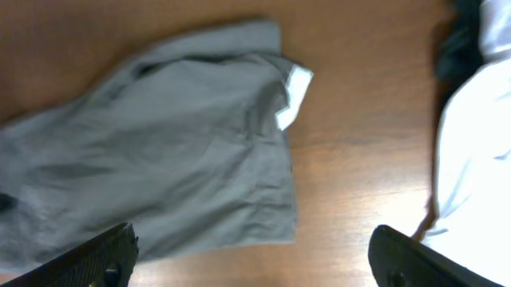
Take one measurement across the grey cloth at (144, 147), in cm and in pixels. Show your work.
Real size: about 31.8 cm
Edges: (133, 58), (158, 258)
Size in the image = sqrt((158 - 133)^2 + (258 - 58)^2) = 202 px
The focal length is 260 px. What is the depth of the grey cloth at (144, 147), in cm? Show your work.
Depth = focal length * real size / size in the image = 260 * 31.8 / 202 = 40.9 cm
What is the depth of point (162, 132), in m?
0.395
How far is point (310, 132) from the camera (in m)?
0.365
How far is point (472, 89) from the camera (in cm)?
30.0
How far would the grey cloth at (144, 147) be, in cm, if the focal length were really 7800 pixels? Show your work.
Depth = focal length * real size / size in the image = 7800 * 31.8 / 202 = 1227.9 cm
